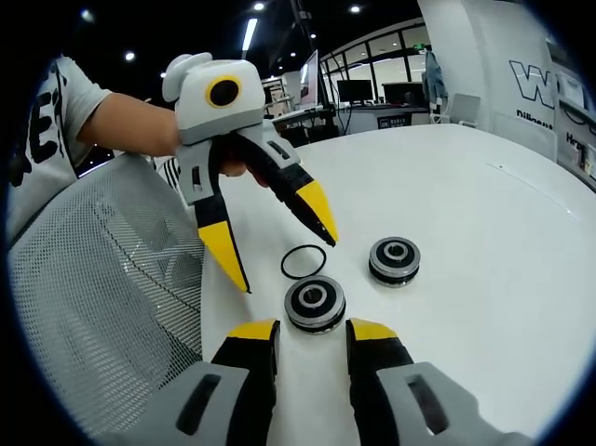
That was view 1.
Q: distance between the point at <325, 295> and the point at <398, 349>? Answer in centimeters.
7.0

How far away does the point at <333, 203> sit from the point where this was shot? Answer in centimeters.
26.0

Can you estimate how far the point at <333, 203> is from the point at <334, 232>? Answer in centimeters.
12.5

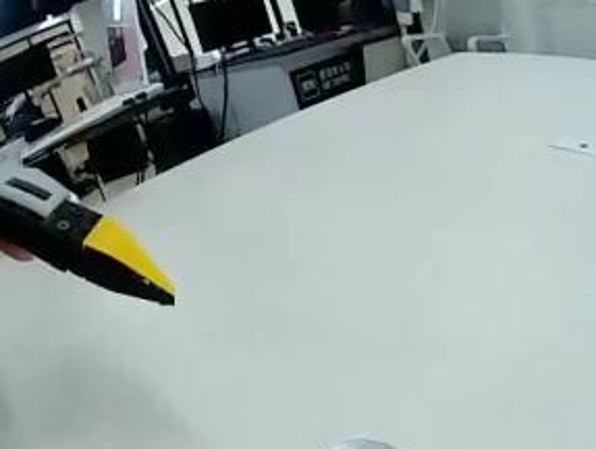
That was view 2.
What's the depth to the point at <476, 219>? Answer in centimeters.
31.4

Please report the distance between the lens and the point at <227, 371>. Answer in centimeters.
22.8

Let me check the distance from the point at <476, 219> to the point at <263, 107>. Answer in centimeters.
208.7

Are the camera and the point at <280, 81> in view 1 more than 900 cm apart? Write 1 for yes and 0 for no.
0

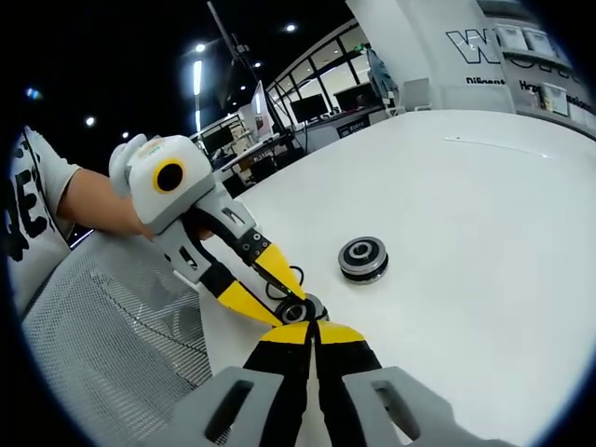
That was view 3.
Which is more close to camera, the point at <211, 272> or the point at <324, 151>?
point at <211, 272>

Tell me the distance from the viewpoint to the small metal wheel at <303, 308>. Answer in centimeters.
13.6

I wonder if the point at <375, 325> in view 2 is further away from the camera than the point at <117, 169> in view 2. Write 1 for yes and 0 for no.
0

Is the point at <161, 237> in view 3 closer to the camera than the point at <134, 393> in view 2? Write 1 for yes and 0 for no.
1

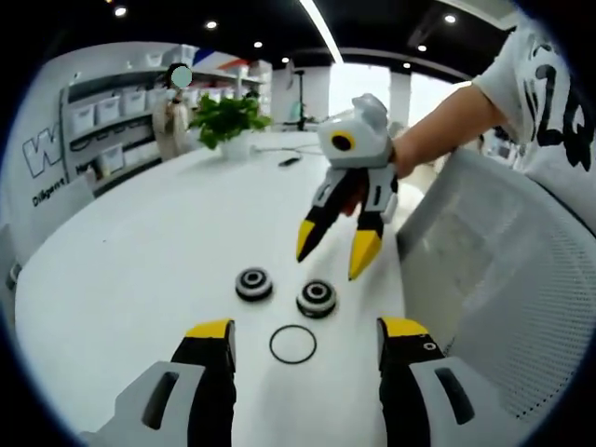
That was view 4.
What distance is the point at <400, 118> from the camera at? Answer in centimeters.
398.3

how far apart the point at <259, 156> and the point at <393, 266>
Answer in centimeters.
75.7

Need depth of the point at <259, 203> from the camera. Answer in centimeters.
41.6

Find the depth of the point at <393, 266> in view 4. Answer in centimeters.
25.4

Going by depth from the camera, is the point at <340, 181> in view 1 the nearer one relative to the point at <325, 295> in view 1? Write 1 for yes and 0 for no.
0

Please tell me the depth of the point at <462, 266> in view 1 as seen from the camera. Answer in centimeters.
13.0

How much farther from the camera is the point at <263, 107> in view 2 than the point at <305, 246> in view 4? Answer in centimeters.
206.8

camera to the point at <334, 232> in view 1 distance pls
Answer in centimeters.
14.1

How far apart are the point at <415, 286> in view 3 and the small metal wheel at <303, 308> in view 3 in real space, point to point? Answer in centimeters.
8.7

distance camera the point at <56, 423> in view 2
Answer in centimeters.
20.7

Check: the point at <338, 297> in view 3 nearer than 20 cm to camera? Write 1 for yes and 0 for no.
1

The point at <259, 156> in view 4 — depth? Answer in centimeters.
82.6

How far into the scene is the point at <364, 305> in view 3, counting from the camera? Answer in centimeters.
13.8

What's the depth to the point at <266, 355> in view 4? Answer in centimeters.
15.4

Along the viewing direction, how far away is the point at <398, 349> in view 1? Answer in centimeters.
6.0

